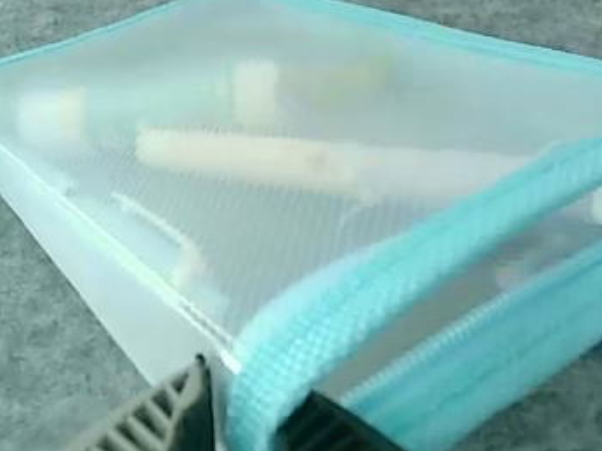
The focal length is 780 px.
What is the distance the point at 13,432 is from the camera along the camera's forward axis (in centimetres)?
19.5

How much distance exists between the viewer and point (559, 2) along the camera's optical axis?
0.948 ft

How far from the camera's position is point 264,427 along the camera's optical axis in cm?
11.5

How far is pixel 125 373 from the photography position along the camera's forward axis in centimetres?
20.4

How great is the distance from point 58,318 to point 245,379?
4.39 inches

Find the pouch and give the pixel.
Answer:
(320, 198)

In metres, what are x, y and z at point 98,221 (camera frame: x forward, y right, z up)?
(0.174, -0.045, 0.001)

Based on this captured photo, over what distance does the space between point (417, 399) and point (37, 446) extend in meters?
0.105

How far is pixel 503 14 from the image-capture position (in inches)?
11.26

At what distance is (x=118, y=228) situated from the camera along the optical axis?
6.74 inches

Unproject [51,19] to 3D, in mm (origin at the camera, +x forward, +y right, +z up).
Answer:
(296, -93, 77)

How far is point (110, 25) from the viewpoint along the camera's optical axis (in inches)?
11.26

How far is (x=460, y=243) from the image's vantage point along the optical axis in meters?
0.129
